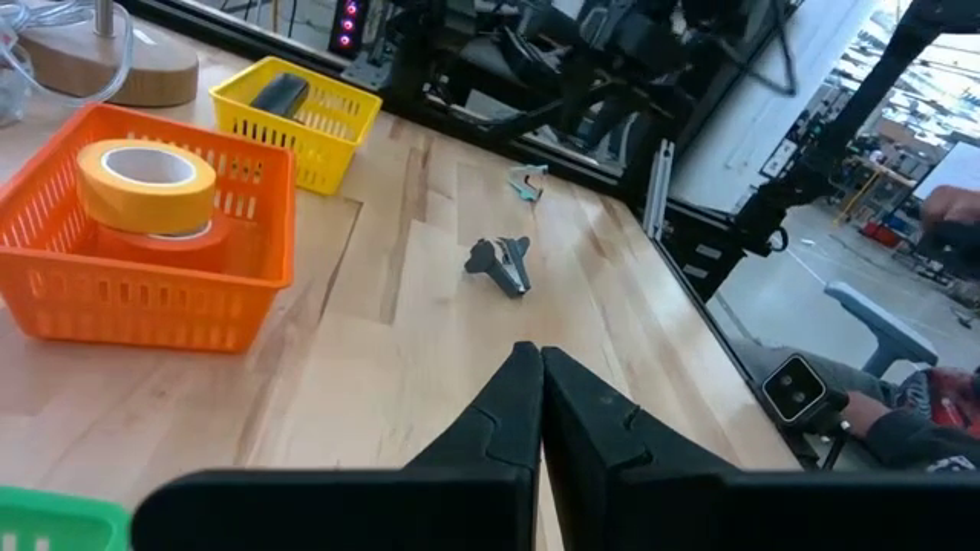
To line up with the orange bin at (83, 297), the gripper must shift left.
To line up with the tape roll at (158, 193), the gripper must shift left.
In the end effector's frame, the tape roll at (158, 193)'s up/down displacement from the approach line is 1.3 cm up.
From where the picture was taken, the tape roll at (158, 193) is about 24.4 cm away.
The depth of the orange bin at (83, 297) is 20.0 cm.
